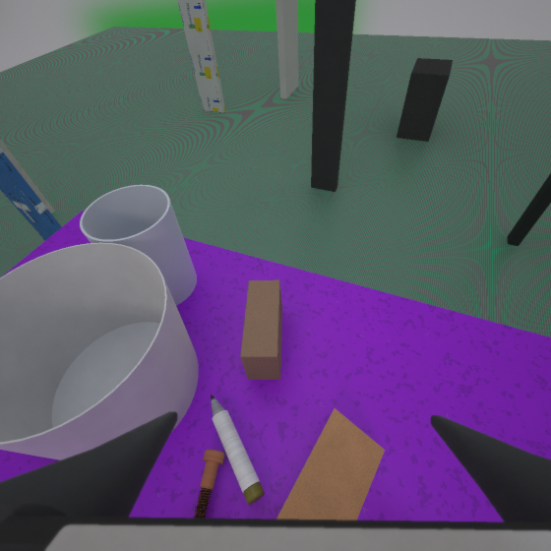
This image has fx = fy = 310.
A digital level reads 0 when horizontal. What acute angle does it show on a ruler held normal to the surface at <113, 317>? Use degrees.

4

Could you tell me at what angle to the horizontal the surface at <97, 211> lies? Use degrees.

88

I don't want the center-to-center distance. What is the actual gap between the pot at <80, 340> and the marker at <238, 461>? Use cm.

2

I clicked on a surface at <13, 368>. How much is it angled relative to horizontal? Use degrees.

86

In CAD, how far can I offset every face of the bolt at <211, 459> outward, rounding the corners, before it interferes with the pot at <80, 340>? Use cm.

4

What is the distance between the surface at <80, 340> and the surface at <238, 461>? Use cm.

23

